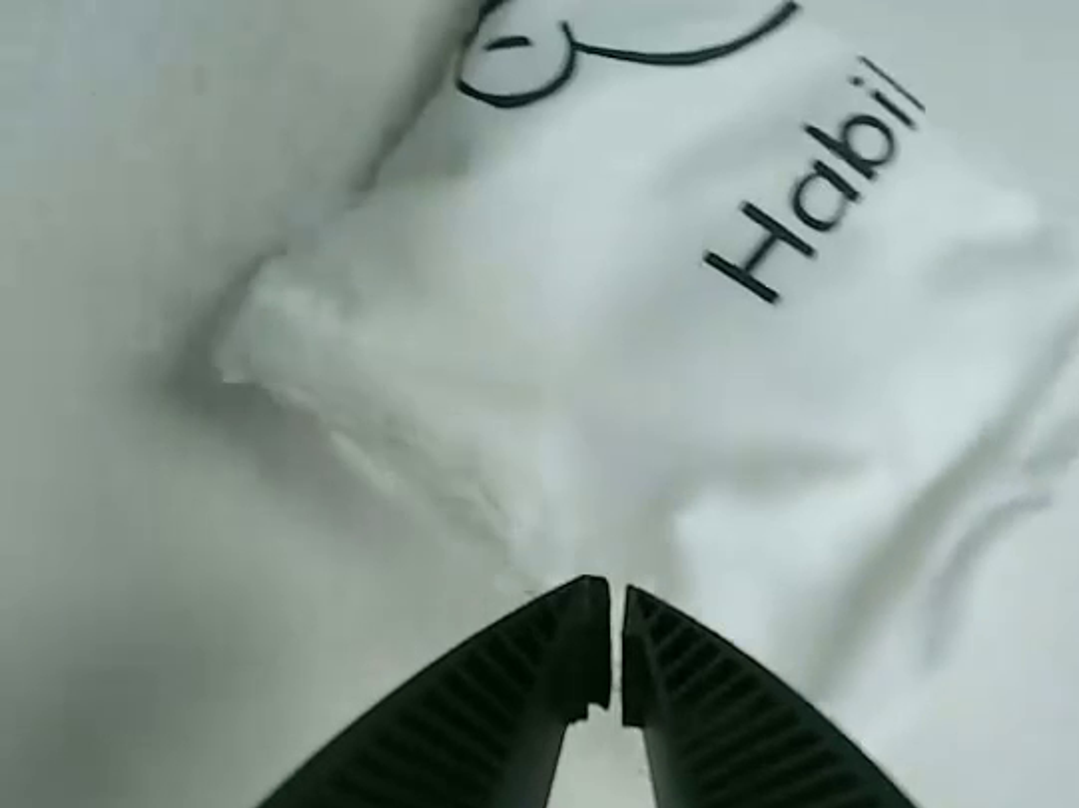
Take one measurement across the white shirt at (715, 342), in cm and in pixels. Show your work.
Real span ≈ 17.3 cm
Endpoints: (413, 120), (987, 543)
Span in the image = √((987 - 413)² + (543 - 120)²) = 713 px
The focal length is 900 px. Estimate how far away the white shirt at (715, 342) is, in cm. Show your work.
Depth = focal length · real span / span in the image = 900 · 17.3 / 713 = 21.8 cm
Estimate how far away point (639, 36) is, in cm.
21.1
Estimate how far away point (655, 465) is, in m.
0.214
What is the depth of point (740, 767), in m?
0.094
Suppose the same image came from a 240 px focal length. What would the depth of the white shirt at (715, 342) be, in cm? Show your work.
Depth = focal length · real span / span in the image = 240 · 17.3 / 713 = 5.8 cm
